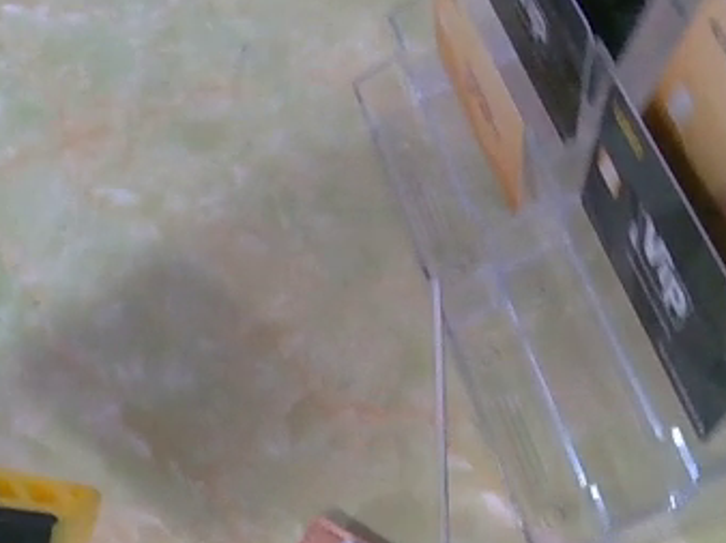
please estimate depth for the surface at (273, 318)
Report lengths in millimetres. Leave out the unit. 344
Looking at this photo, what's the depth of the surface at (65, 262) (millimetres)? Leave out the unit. 401
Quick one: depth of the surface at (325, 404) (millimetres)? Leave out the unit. 319
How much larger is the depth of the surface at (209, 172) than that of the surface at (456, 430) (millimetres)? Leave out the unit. 96
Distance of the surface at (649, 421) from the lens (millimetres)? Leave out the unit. 269
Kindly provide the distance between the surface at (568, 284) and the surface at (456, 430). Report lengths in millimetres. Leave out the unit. 67
